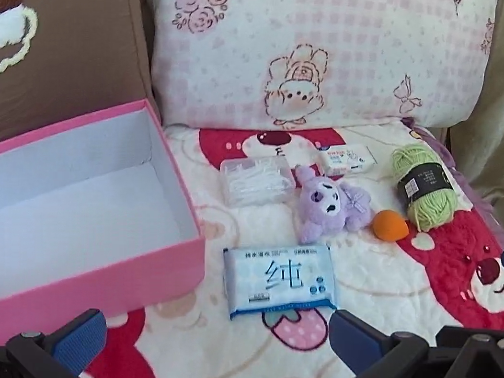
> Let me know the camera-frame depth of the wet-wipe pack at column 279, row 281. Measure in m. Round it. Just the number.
0.38
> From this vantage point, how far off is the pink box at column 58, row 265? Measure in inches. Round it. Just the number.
16
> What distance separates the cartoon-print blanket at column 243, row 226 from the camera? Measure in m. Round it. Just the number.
0.44
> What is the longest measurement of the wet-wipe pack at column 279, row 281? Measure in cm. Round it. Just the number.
12
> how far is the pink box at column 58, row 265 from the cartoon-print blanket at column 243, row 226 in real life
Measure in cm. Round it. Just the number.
23
